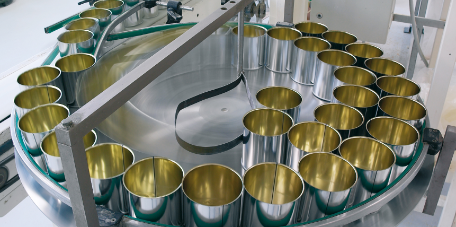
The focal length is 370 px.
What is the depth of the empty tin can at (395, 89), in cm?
91.2
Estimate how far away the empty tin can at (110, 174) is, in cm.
70.4
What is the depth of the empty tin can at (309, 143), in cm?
76.8
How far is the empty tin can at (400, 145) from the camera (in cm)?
78.0
